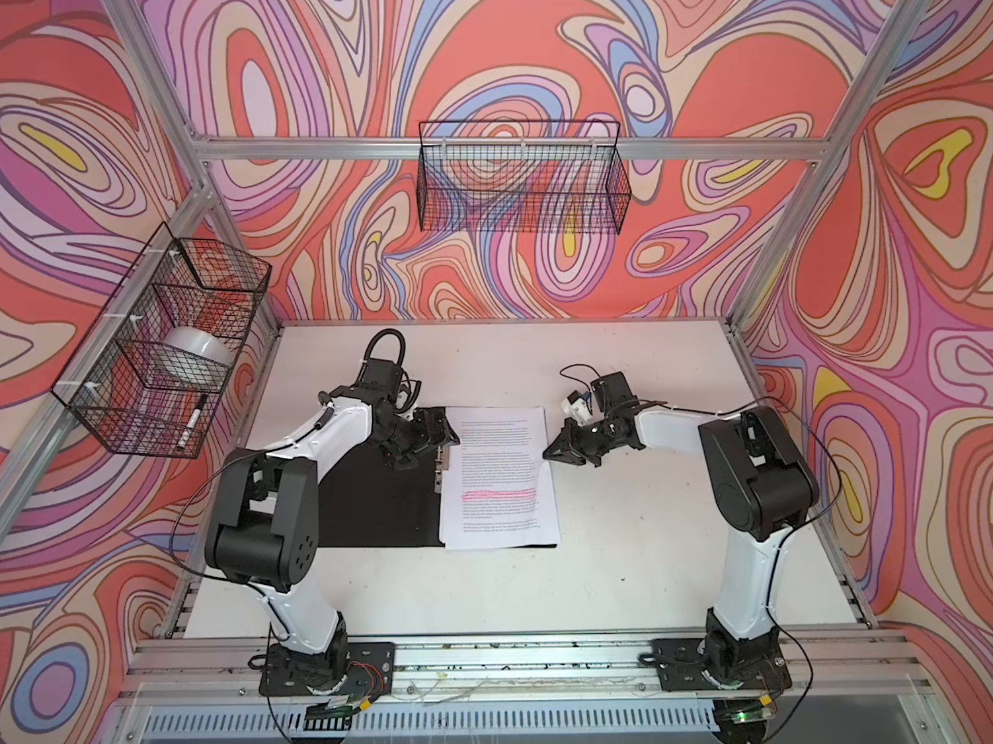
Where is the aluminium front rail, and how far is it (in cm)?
(180, 674), 75.4 cm
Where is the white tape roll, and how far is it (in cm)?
(190, 355), 70.8 cm
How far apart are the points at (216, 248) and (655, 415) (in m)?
0.780
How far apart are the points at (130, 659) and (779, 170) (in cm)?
144.7
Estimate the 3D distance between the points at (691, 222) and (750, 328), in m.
0.353
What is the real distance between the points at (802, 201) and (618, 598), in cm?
87.2
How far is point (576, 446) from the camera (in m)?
0.888
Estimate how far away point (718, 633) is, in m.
0.664
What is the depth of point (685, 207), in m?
1.058
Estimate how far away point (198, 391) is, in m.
0.756
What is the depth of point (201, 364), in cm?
72.3
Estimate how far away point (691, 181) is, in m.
1.010
